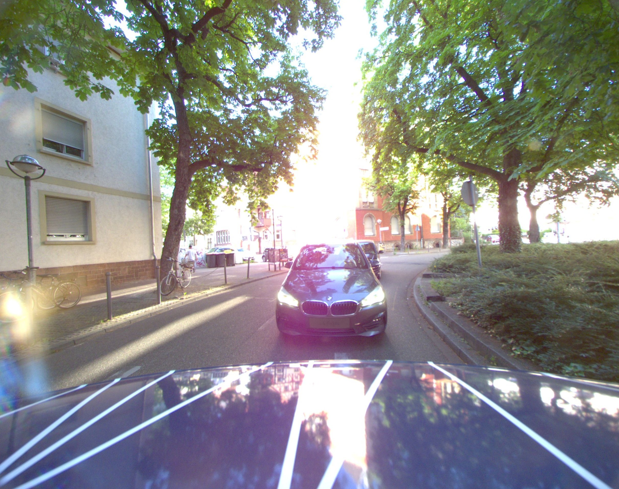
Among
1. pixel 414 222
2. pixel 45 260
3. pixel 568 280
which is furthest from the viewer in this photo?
pixel 414 222

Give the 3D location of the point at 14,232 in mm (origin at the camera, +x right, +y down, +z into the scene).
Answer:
(-8866, -374, 7117)

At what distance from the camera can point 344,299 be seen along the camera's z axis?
3.40 metres

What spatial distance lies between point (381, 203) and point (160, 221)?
23.9 m

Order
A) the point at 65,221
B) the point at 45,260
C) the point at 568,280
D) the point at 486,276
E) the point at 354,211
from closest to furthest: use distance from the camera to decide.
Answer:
the point at 568,280, the point at 486,276, the point at 45,260, the point at 65,221, the point at 354,211

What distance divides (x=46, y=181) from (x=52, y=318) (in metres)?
5.06

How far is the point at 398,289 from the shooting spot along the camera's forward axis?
25.5 feet

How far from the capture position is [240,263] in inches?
814

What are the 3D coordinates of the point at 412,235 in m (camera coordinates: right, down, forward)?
(13.76, -1.21, 30.70)

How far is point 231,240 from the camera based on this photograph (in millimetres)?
43953

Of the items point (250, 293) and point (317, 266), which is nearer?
point (317, 266)

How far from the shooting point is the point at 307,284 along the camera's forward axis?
4000mm

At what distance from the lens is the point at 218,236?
47.4 metres

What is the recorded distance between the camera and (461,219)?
4173 cm

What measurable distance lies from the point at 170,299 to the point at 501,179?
13.8 meters

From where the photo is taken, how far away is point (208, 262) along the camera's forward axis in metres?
17.0

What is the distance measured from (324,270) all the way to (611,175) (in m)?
19.7

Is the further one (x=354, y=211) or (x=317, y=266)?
(x=354, y=211)

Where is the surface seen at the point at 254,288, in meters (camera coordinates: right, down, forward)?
(-2.13, 1.72, 9.04)

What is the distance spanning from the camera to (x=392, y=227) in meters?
29.9

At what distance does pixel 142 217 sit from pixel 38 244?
3.56 metres

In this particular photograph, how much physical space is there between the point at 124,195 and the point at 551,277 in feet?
44.9

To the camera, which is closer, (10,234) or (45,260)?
(10,234)
